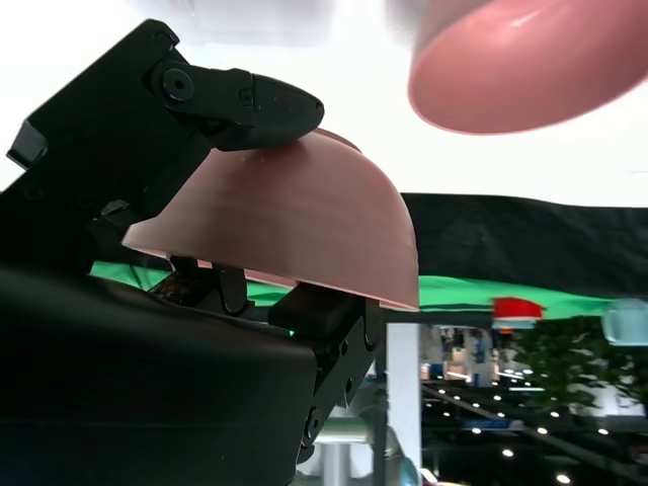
How far does the spot at pixel column 226, row 367 lie from the point of view of this shot in centimetres? Return JSON.
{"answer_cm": 6.8}
The spot at pixel column 54, row 337 is how far from the camera in centimetres? Return JSON.
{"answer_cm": 5.1}
Is the spot at pixel column 197, row 278 at less than 20cm from the camera? Return JSON.
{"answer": true}
Please tell me the depth of the spot at pixel column 522, row 162 as seen from the camera. Use centimetres. Return JSON.
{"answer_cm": 43.2}
Depth of the spot at pixel column 334, row 55 from the viewer in centimetres? Return JSON.
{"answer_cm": 27.3}
